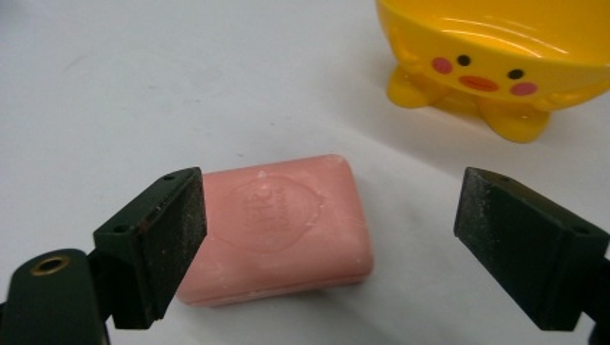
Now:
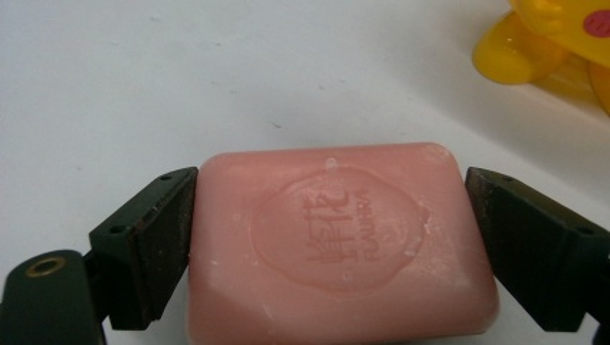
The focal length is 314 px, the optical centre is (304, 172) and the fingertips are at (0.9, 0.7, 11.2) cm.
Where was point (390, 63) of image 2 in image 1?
[324, 101]
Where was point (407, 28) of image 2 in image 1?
[338, 73]
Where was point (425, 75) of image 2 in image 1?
[350, 107]
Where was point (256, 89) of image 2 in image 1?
[225, 130]
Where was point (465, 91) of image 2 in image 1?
[380, 116]
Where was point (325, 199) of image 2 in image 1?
[257, 196]
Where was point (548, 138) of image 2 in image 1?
[441, 144]
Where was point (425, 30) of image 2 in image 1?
[352, 74]
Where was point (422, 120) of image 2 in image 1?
[346, 140]
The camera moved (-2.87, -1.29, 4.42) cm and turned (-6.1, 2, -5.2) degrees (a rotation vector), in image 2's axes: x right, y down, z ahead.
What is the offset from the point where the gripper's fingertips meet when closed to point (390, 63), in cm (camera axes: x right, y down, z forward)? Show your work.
Same point in image 1: (324, 101)
Lens distortion: small
With the camera's turn undone = (324, 101) rotated by (6.1, -2, 5.2) degrees = (322, 67)
Disparity in x = 322 - 390 = -68 px
Pixels from centre = 322 - 304 = 18 px
Depth = (focal length * move right - pixels from centre * move ahead) / disparity = (314 * (-2.87) - 18 * 4.42) / (-68) = (-901.18 - 79.56) / (-68) = -980.74 / (-68) = 14.4 cm
Right of the camera = (x - centre x) * depth / focal length = (390 - 304) * 14.4 / 314 = 3.9 cm
Down from the camera = (y - centre y) * depth / focal length = (63 - 172) * 14.4 / 314 = -5.0 cm
From the fingertips = (right, down, depth) - fingertips = (3.9, -5.0, 14.4) - (0.9, 0.7, 11.2) = (3.0, -5.7, 3.2) cm
If I closed now, would that point be between the fingertips? no
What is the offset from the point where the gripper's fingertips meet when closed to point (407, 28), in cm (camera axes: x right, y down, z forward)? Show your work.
Same point in image 1: (338, 73)
Lens distortion: small
With the camera's turn undone = (338, 73) rotated by (6.1, -2, 5.2) degrees = (339, 39)
Disparity in x = 339 - 407 = -68 px
Pixels from centre = 339 - 304 = 35 px
Depth = (focal length * move right - pixels from centre * move ahead) / disparity = (314 * (-2.87) - 35 * 4.42) / (-68) = (-901.18 - 154.7) / (-68) = -1055.88 / (-68) = 15.5 cm
Right of the camera = (x - centre x) * depth / focal length = (407 - 304) * 15.5 / 314 = 5.1 cm
Down from the camera = (y - centre y) * depth / focal length = (28 - 172) * 15.5 / 314 = -7.1 cm
From the fingertips = (right, down, depth) - fingertips = (5.1, -7.1, 15.5) - (0.9, 0.7, 11.2) = (4.2, -7.8, 4.3) cm
If I closed now, would that point be between the fingertips? no
